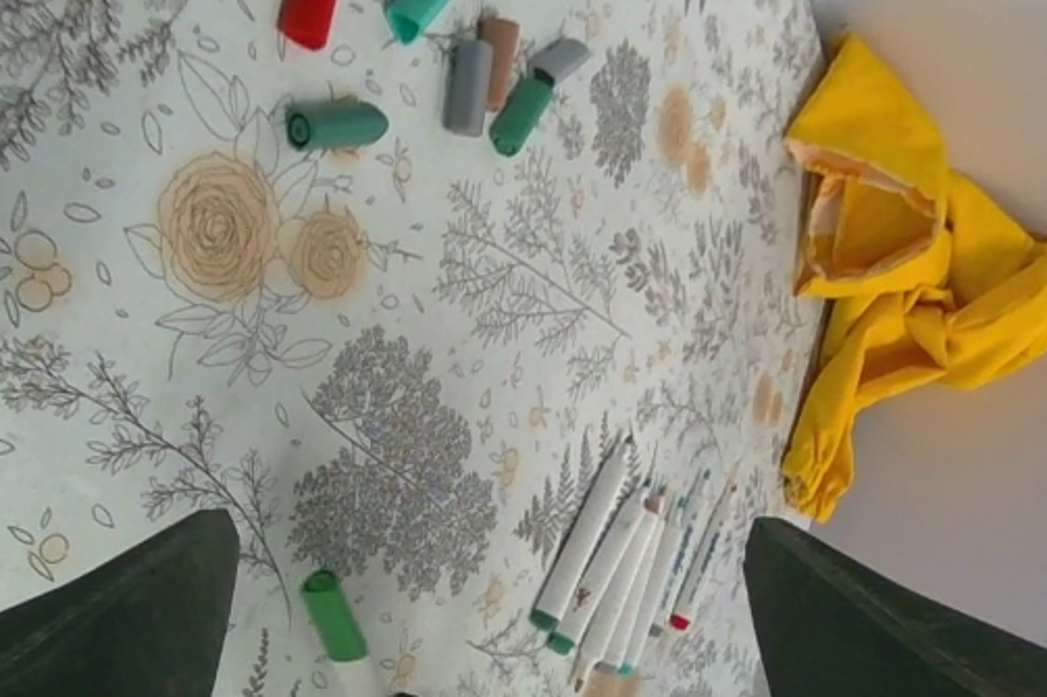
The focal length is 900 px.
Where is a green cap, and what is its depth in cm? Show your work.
Location: (329, 608)
Edges: (314, 574), (351, 660)
Size in the image = √((351 - 314)² + (660 - 574)²) = 94 px
Actual size ≈ 2.9 cm
Depth = focal length × actual size / size in the image = 900 × 2.9 / 94 = 27.8 cm
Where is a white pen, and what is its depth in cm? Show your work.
Location: (610, 477)
Edges: (541, 626), (630, 438)
Size in the image = √((630 - 541)² + (626 - 438)²) = 208 px
Actual size ≈ 10.9 cm
Depth = focal length × actual size / size in the image = 900 × 10.9 / 208 = 47.2 cm
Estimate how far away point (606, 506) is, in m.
0.454
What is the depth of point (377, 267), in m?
0.296
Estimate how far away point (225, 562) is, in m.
0.144
